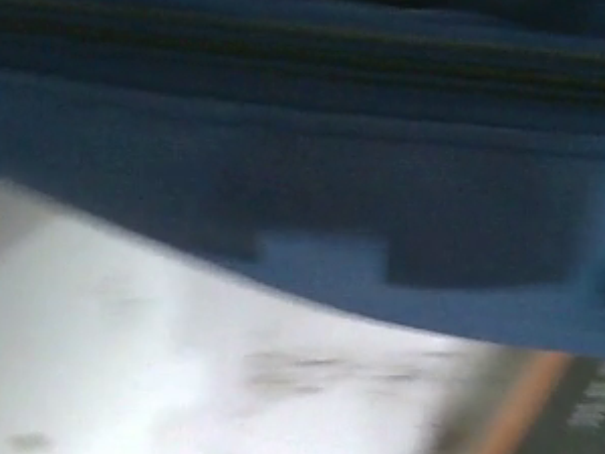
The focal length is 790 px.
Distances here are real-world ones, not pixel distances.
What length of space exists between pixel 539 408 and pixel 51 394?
131 millimetres

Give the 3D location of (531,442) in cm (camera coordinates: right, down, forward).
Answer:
(6.4, 6.0, 21.3)

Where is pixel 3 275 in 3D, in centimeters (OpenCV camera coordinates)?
(-6.7, 1.1, 17.7)

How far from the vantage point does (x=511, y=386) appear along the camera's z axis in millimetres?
232

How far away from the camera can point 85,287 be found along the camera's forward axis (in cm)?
18.4

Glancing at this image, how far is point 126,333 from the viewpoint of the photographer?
0.186 metres

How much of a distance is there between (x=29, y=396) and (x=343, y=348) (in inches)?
3.20

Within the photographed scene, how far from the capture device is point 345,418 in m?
0.205

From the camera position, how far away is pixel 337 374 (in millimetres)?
208

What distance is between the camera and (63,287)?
182mm

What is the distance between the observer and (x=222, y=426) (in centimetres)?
18.9

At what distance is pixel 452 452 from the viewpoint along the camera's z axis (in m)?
0.216

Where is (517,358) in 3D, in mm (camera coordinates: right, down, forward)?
(65, 40, 236)

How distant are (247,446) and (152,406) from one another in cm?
2.6

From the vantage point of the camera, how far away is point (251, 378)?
0.196 metres
